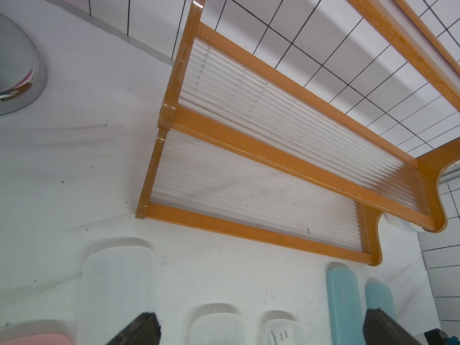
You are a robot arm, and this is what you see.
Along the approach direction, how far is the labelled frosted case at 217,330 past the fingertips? 4.9 inches
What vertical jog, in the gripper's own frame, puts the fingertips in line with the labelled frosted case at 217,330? 7.8 inches down
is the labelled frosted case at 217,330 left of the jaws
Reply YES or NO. YES
